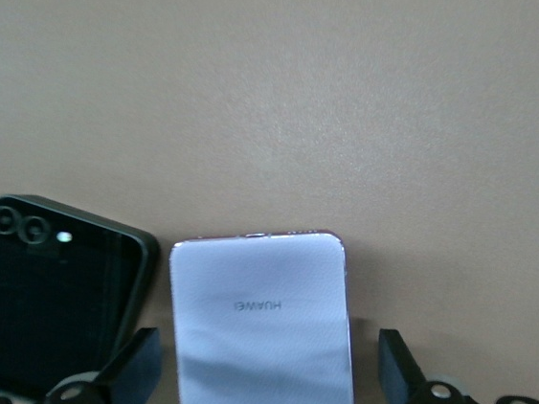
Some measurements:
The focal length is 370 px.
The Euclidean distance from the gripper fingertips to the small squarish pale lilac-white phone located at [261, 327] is 2 cm.
